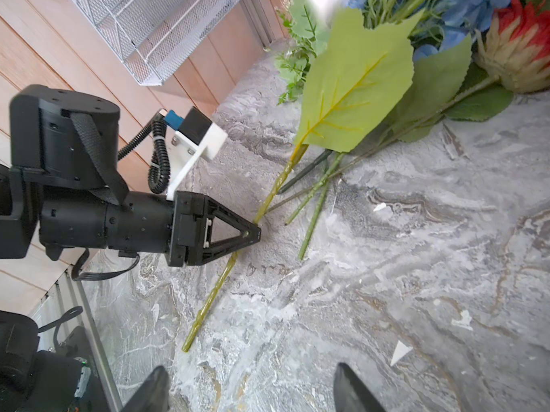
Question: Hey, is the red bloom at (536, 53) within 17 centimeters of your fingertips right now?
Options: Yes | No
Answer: No

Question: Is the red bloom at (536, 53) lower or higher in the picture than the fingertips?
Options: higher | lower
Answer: higher

